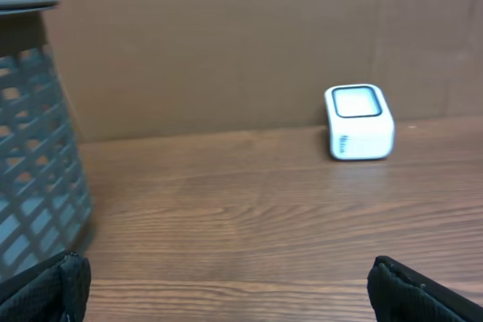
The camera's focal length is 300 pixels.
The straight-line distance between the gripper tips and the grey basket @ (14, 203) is 23.0 cm.
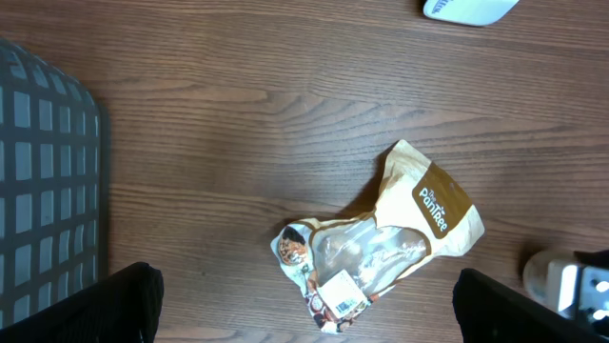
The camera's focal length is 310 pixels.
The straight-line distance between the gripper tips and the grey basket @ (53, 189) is 24.5 cm.
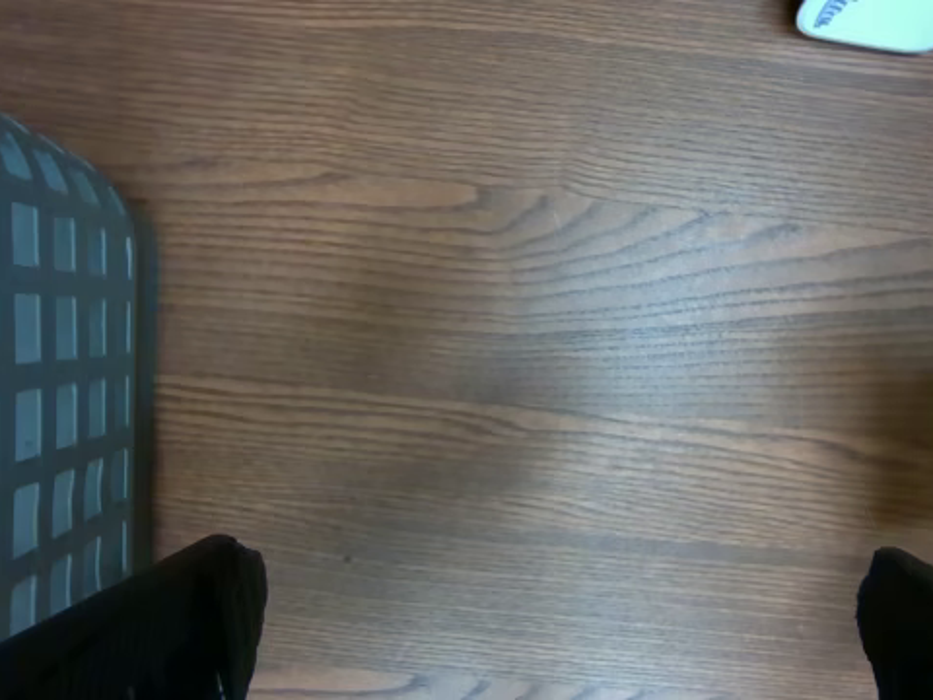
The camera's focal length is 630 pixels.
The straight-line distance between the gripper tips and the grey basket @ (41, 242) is 25.3 cm.
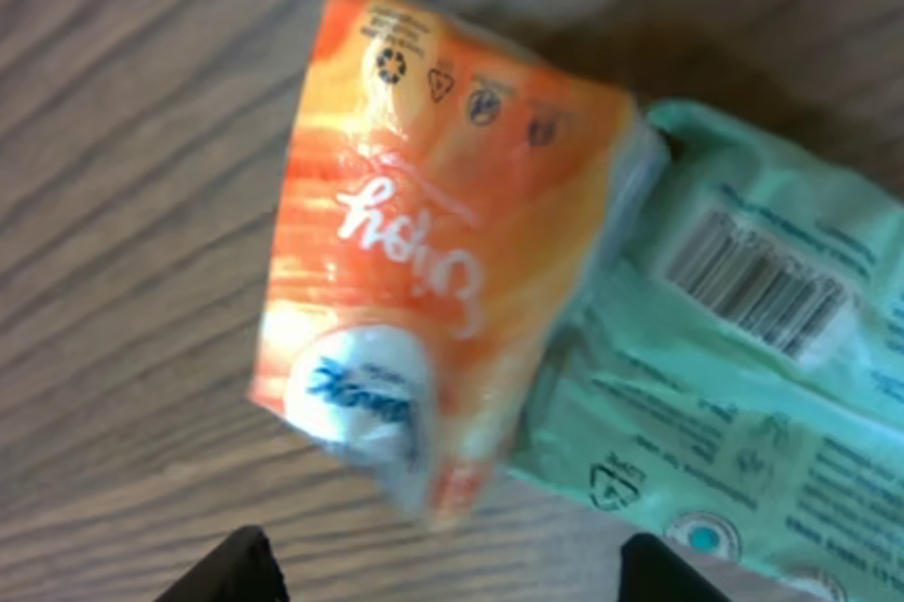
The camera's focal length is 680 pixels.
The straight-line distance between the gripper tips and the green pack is 6.8 cm.
